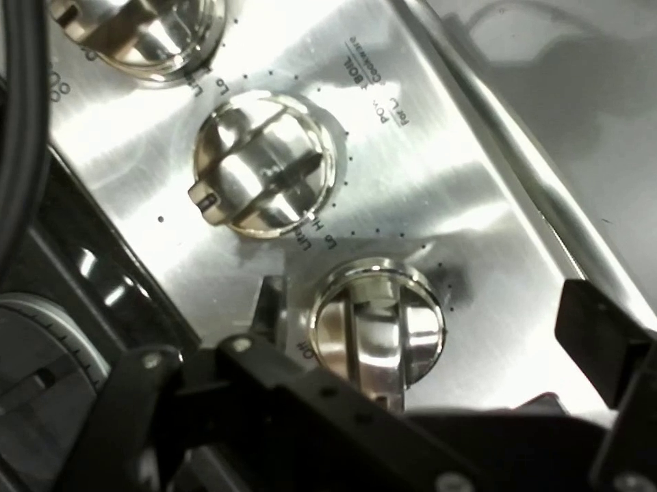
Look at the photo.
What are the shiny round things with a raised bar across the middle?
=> Control knobs
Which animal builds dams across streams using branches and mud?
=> A beaver
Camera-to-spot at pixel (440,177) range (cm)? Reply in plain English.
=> Approximately 18.8 cm.
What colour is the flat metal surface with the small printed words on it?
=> The flat metal surface is silver.
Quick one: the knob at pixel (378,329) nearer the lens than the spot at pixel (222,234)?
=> Yes.
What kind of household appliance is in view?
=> A stove
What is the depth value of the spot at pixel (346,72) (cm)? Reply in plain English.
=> Roughly 18.4 cm from the viewpoint.
